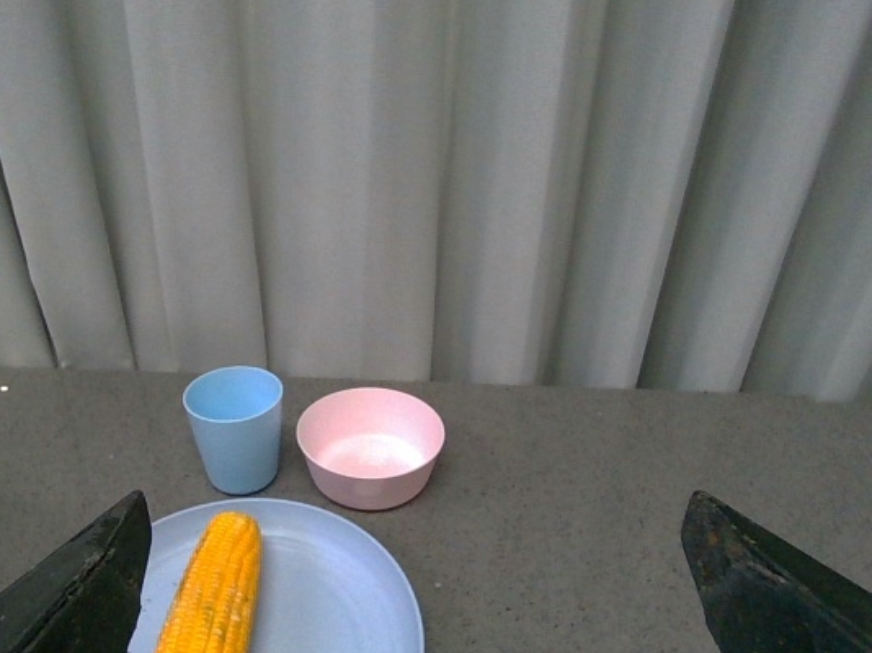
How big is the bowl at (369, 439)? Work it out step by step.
Physical size: about 11.4 cm
Opposite edges: (302, 448), (440, 448)
Size in the image = 440 - 302 = 138 px
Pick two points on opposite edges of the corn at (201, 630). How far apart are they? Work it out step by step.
Physical size: about 4.8 cm
Opposite edges: (165, 624), (248, 639)
Size in the image = sqrt((248 - 165)^2 + (639 - 624)^2) = 84 px
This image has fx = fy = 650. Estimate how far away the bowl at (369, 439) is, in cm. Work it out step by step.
Distance from the camera = focal length * physical size / size in the image = 650 * 11.4 / 138 = 53.7 cm
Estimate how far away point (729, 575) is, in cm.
8.8
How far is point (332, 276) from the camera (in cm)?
62.6
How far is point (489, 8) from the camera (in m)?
0.517
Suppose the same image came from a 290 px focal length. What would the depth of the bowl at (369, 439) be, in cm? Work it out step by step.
Distance from the camera = focal length * physical size / size in the image = 290 * 11.4 / 138 = 24.0 cm
